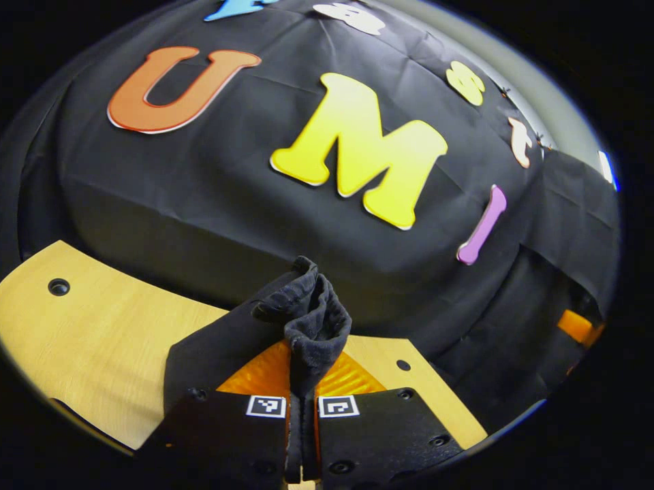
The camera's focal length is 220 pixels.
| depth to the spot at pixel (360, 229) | 44.7 cm |
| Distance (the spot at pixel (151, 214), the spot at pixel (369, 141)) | 46.1 cm |
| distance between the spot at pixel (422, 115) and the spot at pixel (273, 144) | 36.7 cm |
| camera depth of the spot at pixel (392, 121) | 39.0 cm |
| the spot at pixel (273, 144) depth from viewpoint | 35.2 cm |
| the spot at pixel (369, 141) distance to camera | 39.3 cm |
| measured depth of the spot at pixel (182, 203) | 32.7 cm |
